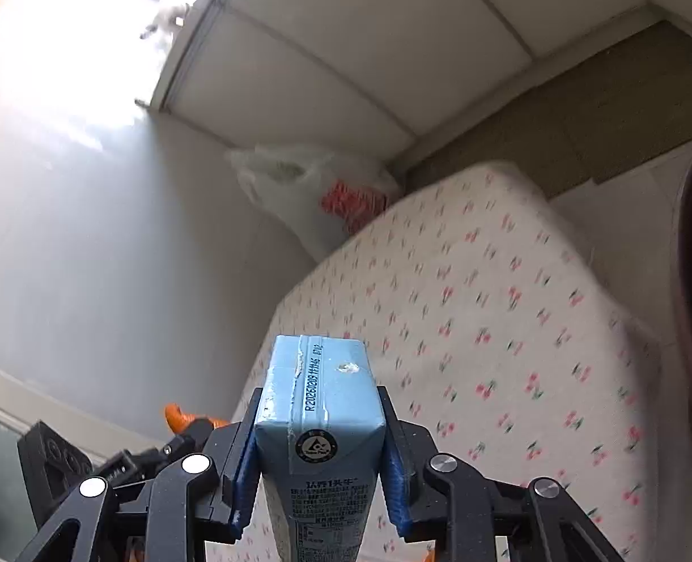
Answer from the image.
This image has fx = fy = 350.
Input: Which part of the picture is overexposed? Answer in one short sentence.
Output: The top left corner is washed out by bright light.
Input: What's the camera's distance to the point at (43, 401)?
Output: 16.0 in from the camera.
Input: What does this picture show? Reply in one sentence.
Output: A black gripper holds a light blue drink carton above a table covered with a pale cloth with a small red cherry-like print, with a plastic bag near the wall behind.
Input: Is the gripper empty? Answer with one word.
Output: No
Input: What is the depth value of the light blue milk carton @ (322, 442)?
Output: Its depth is about 3.4 in.
